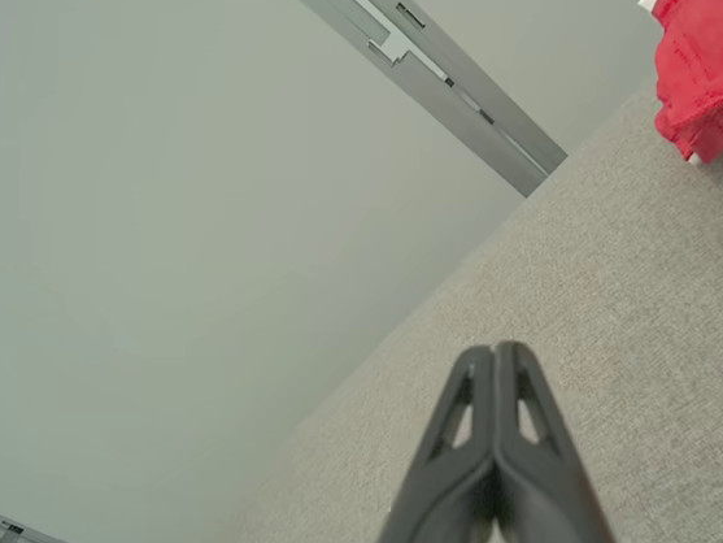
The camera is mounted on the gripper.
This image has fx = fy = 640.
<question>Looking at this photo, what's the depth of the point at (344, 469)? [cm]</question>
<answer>Approximately 41.2 cm.</answer>
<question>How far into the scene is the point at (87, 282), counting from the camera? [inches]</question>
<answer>Approximately 35.5 in.</answer>
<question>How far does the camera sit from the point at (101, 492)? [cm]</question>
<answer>Approximately 109.9 cm.</answer>
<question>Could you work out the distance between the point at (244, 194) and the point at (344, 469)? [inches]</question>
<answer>Approximately 18.7 in.</answer>
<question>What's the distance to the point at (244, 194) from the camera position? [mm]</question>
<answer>Approximately 816 mm.</answer>
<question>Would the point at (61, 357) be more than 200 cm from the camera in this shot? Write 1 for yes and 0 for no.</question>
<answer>0</answer>
